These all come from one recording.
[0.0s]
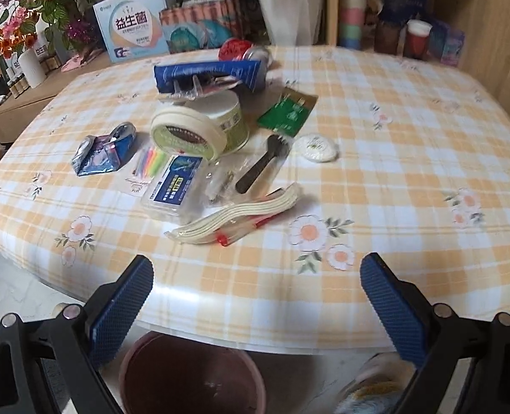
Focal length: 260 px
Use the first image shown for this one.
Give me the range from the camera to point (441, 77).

42.9 centimeters

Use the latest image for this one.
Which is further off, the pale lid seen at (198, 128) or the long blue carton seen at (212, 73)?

the long blue carton

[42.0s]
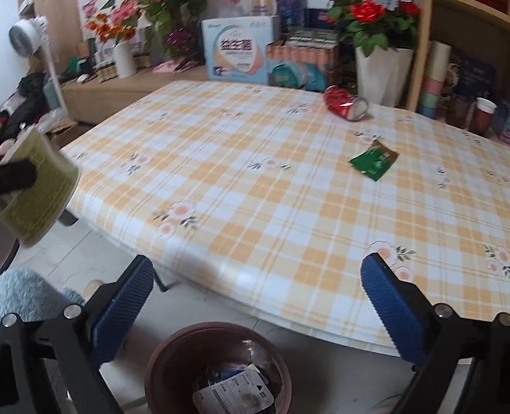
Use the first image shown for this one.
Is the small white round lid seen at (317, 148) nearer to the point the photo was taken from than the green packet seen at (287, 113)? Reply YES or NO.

YES

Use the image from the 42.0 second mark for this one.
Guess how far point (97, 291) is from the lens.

8.2 centimeters

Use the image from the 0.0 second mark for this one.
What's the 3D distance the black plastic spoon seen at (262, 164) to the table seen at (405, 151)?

19.4 centimeters

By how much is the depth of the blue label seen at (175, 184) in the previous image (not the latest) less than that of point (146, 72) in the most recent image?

87.0 centimeters

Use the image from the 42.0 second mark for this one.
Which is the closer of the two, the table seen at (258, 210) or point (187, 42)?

the table seen at (258, 210)

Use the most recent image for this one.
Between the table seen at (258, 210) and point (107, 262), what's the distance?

79.7 centimeters

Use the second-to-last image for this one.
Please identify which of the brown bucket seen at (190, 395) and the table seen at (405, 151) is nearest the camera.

the table

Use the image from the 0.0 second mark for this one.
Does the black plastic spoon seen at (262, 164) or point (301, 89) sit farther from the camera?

point (301, 89)

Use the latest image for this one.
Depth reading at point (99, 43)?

125.4 centimeters

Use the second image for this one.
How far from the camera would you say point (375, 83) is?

59.6 centimeters

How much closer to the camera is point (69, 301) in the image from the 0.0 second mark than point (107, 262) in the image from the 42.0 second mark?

16.6 centimeters

